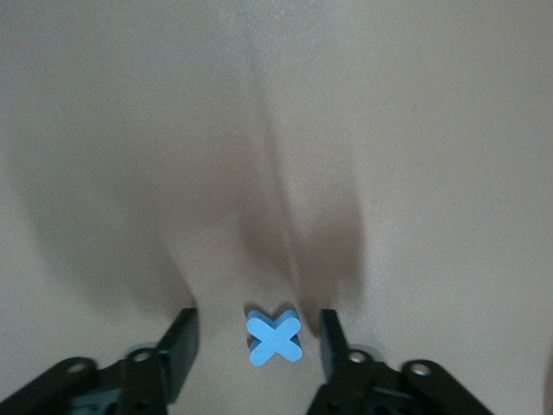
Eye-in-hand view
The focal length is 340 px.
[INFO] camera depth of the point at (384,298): 15.5 centimeters
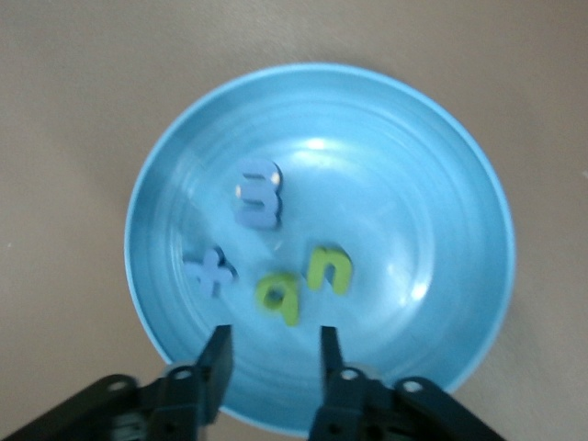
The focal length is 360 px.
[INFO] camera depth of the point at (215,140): 18.8 centimeters
